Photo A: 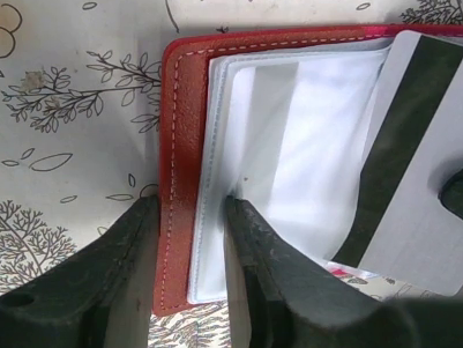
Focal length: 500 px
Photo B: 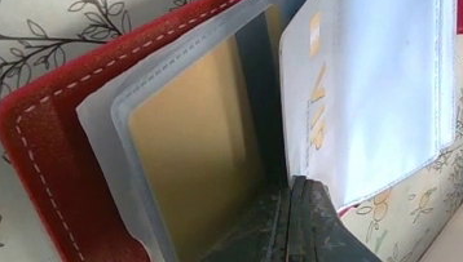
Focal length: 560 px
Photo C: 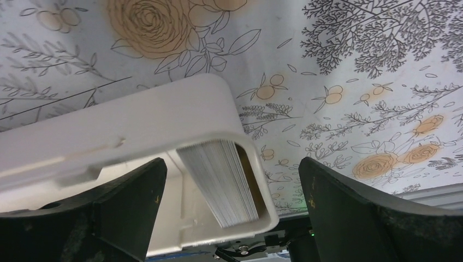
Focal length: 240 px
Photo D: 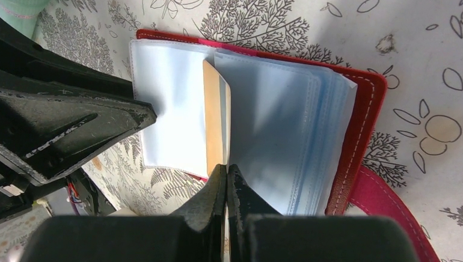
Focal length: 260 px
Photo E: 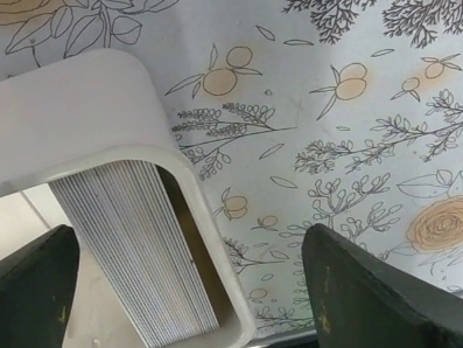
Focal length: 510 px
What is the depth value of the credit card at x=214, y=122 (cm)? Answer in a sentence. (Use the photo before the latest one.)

Looking through the camera, the credit card at x=214, y=122 is about 14.8 cm away.

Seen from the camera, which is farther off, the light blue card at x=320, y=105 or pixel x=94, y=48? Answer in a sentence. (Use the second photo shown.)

From the camera's viewpoint, the farther of the light blue card at x=320, y=105 and pixel x=94, y=48 is the light blue card at x=320, y=105.

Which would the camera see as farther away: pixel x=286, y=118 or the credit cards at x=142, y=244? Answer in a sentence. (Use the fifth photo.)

Between pixel x=286, y=118 and the credit cards at x=142, y=244, the one lying at greater depth is pixel x=286, y=118.

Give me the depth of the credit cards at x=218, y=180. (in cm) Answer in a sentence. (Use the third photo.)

The picture puts the credit cards at x=218, y=180 at a depth of 11.8 cm.

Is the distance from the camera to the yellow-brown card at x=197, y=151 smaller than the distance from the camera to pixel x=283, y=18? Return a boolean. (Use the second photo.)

True

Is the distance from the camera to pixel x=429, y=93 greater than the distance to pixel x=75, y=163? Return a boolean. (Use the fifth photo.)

True

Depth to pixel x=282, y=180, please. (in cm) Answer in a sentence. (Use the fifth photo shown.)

Along the camera's viewing axis, pixel x=282, y=180 is 20.8 cm out.

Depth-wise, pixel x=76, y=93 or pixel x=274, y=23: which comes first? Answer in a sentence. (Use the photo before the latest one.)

Of pixel x=76, y=93 and pixel x=274, y=23, the one in front from the camera's view is pixel x=274, y=23.

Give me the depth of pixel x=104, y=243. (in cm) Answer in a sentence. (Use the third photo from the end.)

Pixel x=104, y=243 has a depth from the camera of 7.9 cm.

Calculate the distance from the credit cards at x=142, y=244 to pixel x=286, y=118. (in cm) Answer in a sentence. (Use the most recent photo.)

The estimated distance from pixel x=286, y=118 to the credit cards at x=142, y=244 is 7.9 cm.

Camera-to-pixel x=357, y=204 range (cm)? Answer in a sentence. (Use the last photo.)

As far as I can tell, pixel x=357, y=204 is 22.7 cm from the camera.

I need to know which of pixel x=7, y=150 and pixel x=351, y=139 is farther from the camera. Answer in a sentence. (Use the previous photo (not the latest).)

Between pixel x=7, y=150 and pixel x=351, y=139, the more distant from the lens is pixel x=7, y=150.

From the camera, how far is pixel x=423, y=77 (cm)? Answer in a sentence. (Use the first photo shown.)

Pixel x=423, y=77 has a depth from the camera of 14.4 cm.

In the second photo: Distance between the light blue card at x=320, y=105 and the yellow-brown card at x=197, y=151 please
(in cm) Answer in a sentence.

The light blue card at x=320, y=105 and the yellow-brown card at x=197, y=151 are 5.1 cm apart.

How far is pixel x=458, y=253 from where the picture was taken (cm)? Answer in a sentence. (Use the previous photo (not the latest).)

The depth of pixel x=458, y=253 is 10.5 cm.

